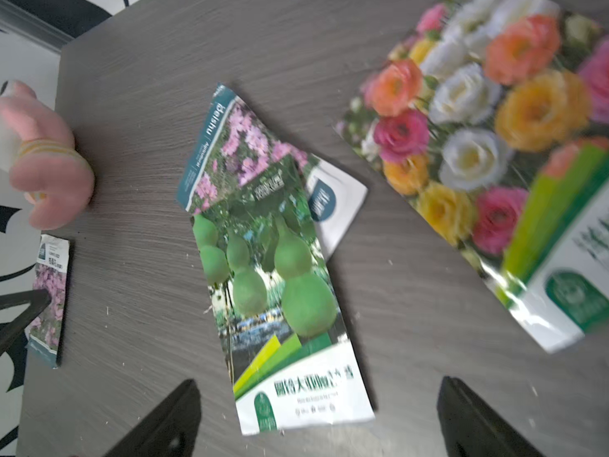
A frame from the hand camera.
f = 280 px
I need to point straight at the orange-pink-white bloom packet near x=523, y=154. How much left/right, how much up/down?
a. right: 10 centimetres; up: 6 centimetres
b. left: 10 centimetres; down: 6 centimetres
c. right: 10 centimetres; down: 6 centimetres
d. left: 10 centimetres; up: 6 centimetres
a
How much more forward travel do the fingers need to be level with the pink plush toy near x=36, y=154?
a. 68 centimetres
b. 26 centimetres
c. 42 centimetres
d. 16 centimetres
b
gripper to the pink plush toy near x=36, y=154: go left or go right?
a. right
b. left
b
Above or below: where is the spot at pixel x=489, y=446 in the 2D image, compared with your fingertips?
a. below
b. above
a
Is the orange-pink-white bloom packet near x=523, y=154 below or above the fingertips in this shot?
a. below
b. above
b
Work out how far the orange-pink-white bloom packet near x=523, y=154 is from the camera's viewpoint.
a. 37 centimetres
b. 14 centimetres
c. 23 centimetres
b
